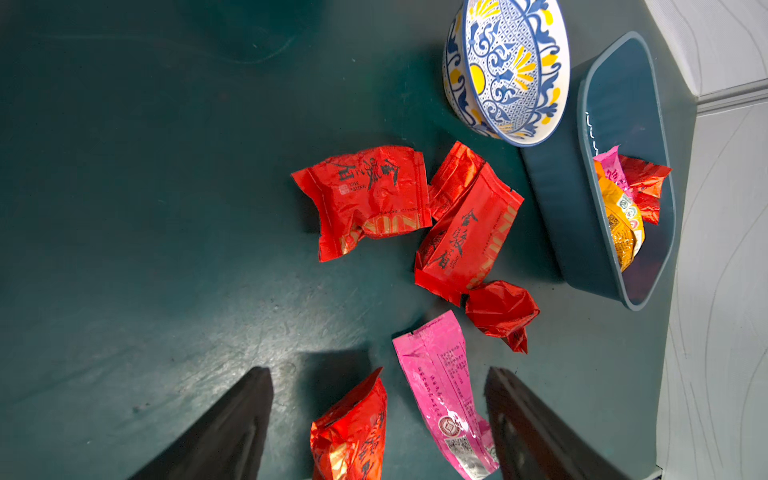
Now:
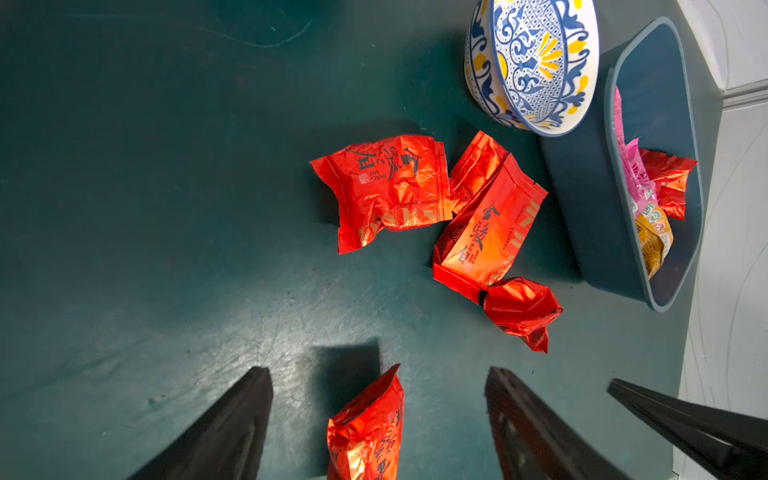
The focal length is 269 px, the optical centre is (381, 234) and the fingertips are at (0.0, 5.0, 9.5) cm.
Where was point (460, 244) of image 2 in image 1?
[440, 250]
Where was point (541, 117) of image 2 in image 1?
[517, 126]
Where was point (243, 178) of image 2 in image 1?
[225, 190]
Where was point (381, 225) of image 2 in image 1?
[362, 233]
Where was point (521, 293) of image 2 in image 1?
[501, 296]
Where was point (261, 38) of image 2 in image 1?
[243, 54]
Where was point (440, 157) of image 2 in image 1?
[419, 166]
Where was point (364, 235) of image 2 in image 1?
[344, 243]
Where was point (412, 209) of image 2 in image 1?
[392, 217]
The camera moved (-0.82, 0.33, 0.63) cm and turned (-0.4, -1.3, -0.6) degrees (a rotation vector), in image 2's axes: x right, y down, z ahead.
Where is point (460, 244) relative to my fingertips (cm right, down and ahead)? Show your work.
In image 1: (440, 250)
Lens distortion: small
With the camera's turn undone = (440, 250) rotated by (0.4, 1.3, 0.6) degrees = (446, 249)
Shift in x = 446 - 460 = -14 px
Pixels from centre = 446 - 381 = 65 px
Depth = (focal length * move right - pixels from centre * move ahead) / shift = (269 * (-0.82) - 65 * 0.63) / (-14) = (-220.58 - 40.95) / (-14) = -261.53 / (-14) = 18.7 cm
Right of the camera = (x - centre x) * depth / focal length = (460 - 381) * 18.7 / 269 = 5.5 cm
Down from the camera = (y - centre y) * depth / focal length = (244 - 234) * 18.7 / 269 = 0.7 cm
Offset = (right, down, depth) - fingertips = (5.5, 0.7, 18.7) - (0.0, 5.0, 9.5) = (5.5, -4.3, 9.2) cm
Is that point where the fingertips would close? no
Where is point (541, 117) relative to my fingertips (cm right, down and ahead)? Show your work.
In image 1: (517, 126)
Lens distortion: small
With the camera's turn undone = (517, 126) rotated by (0.4, 1.3, 0.6) degrees = (526, 124)
Shift in x = 526 - 541 = -15 px
Pixels from centre = 526 - 381 = 145 px
Depth = (focal length * move right - pixels from centre * move ahead) / shift = (269 * (-0.82) - 145 * 0.63) / (-15) = (-220.58 - 91.35) / (-15) = -311.93 / (-15) = 20.8 cm
Right of the camera ≈ 12.4 cm
Down from the camera ≈ -8.5 cm
Offset = (right, down, depth) - fingertips = (12.4, -8.5, 20.8) - (0.0, 5.0, 9.5) = (12.4, -13.5, 11.3) cm
Is that point where the fingertips would close? no
